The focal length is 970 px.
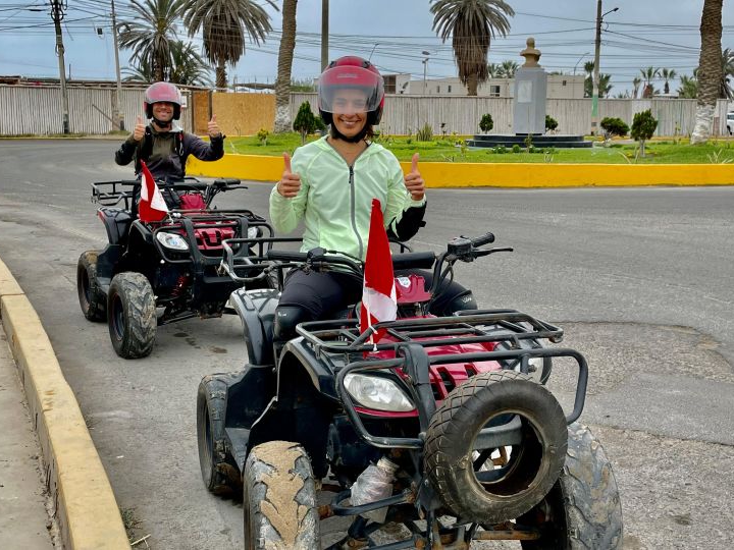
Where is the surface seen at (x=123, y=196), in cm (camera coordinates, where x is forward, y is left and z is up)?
(786, 197, 64)

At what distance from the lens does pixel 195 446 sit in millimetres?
5157

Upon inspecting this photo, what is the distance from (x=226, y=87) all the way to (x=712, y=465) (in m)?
58.3

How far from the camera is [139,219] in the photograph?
7.37 metres

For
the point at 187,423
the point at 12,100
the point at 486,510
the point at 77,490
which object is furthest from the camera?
the point at 12,100

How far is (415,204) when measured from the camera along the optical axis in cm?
438

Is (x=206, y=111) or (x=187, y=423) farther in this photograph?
(x=206, y=111)

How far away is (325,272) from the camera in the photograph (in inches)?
154

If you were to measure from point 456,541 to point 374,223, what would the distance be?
1.06 metres

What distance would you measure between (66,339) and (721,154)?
2019 cm

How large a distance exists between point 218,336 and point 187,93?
45067mm

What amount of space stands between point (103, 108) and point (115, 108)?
2.16ft

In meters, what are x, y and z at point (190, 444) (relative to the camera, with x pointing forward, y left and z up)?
(5.18, 0.95, -0.91)

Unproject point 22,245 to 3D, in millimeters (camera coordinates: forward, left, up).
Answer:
(12181, 4320, 365)

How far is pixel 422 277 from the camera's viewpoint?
369 cm

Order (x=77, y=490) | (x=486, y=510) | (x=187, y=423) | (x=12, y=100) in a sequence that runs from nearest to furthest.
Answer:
(x=486, y=510) < (x=77, y=490) < (x=187, y=423) < (x=12, y=100)

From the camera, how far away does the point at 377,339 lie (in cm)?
316

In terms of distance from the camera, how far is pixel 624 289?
9087 millimetres

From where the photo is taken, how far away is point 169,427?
547cm

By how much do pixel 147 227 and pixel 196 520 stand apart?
342cm

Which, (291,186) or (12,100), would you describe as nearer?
(291,186)

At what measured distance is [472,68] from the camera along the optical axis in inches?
2514

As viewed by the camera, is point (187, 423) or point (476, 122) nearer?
point (187, 423)
